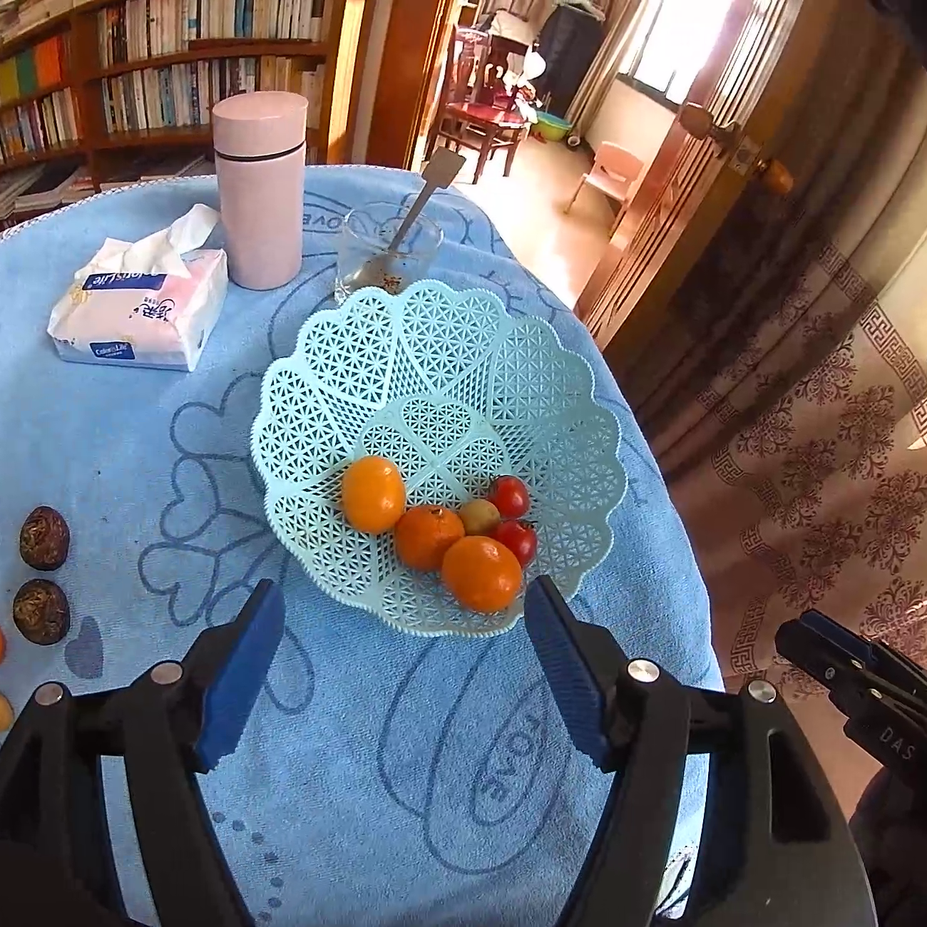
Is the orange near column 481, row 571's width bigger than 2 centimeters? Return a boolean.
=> true
